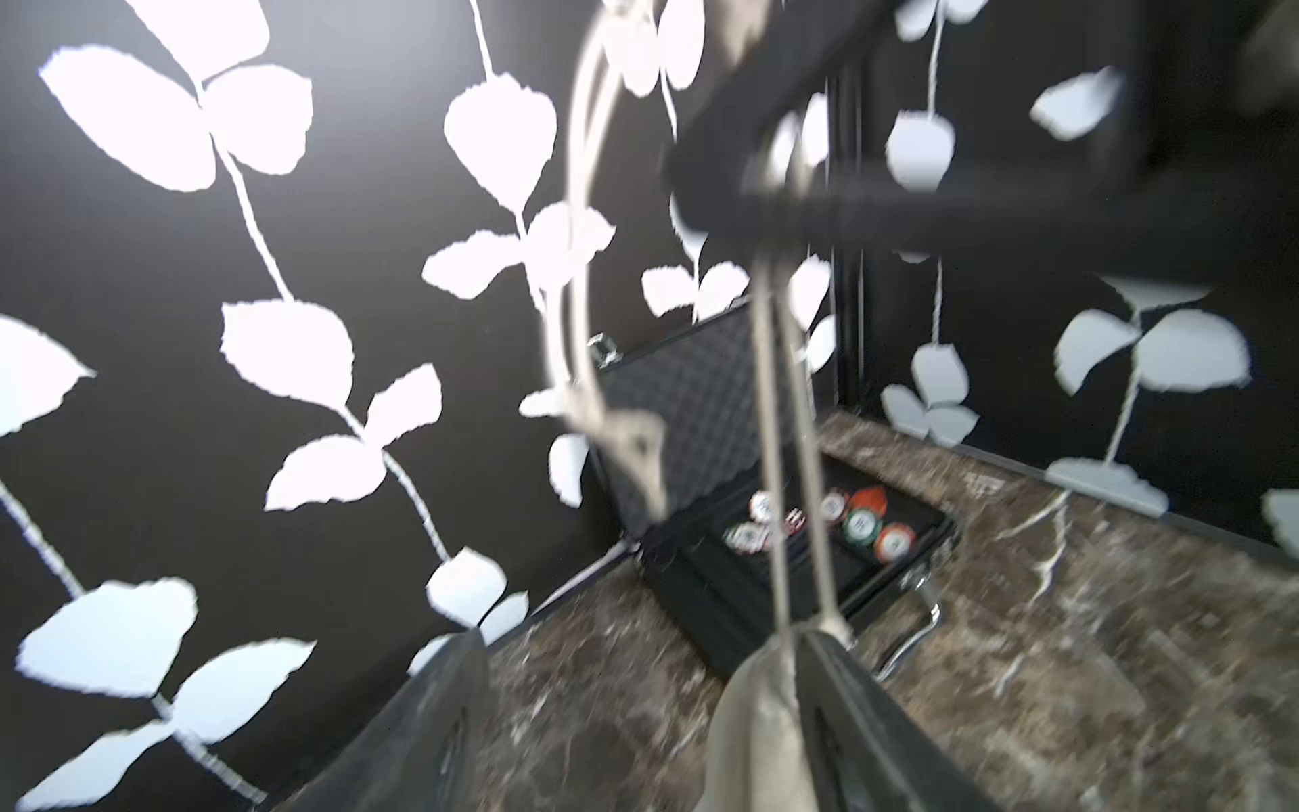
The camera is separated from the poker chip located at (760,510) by 58 centimetres.
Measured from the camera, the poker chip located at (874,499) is 54 centimetres away.
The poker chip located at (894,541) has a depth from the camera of 49 centimetres.
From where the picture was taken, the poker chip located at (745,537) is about 55 centimetres away.
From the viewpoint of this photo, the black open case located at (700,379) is 57 centimetres away.
